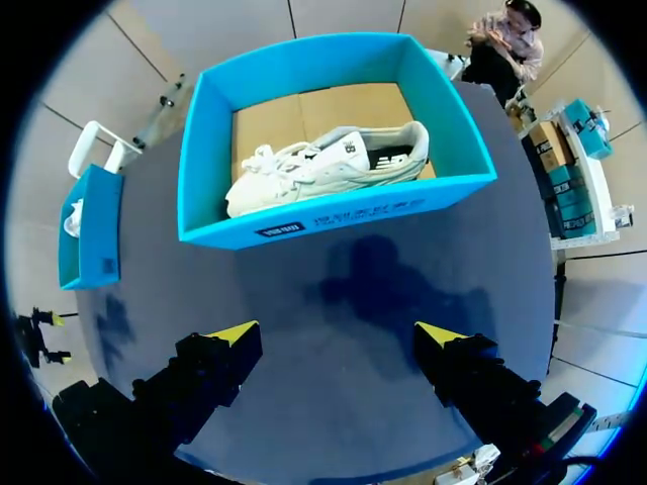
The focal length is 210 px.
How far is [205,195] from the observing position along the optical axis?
24.5 centimetres

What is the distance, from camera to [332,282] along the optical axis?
0.321m

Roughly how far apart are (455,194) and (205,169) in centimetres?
34.5

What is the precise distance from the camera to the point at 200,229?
18.9cm

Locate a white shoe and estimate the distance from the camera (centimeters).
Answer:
[325, 168], 21.5 centimeters

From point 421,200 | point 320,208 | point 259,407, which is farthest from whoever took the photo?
point 259,407

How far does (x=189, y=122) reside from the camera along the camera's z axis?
0.202m

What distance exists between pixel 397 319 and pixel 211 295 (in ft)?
1.046

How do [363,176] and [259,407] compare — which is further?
[259,407]

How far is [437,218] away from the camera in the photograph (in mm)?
325

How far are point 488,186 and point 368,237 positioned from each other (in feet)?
0.888

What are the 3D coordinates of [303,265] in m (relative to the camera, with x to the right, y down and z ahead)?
(-0.052, 0.026, 0.324)

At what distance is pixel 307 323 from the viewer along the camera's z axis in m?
0.317

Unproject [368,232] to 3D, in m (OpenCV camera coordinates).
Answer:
(0.047, -0.024, 0.326)

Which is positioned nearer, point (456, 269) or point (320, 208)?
point (320, 208)

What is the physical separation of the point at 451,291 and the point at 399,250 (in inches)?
4.61

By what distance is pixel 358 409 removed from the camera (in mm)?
302

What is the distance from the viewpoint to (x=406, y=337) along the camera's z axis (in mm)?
312
